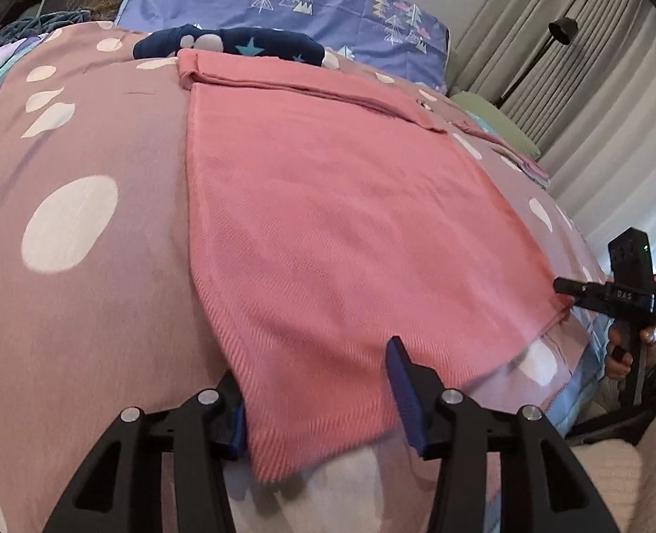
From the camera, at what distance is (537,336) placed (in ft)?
0.603

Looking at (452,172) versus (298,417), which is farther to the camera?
(452,172)

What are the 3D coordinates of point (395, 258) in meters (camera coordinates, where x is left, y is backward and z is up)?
(-0.041, -0.168, 0.005)

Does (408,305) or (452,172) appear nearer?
(408,305)

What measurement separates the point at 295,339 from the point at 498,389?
132mm

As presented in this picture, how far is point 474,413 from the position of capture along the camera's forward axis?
6.4 cm

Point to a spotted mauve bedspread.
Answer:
(72, 296)

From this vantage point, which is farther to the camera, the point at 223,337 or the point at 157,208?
the point at 157,208

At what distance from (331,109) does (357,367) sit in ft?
0.932

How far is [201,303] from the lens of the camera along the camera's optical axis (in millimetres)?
103

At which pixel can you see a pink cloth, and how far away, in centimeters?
(345,232), 16.4 centimeters

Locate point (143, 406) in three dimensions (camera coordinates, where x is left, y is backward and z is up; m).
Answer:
(0.066, -0.075, -0.049)

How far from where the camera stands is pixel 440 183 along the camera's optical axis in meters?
0.265

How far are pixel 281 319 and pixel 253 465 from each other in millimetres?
59

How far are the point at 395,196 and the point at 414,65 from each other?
1250 millimetres

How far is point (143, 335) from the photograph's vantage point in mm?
90

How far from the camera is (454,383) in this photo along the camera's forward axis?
0.123 metres

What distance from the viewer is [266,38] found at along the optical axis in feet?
1.265

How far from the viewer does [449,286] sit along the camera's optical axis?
0.172 metres
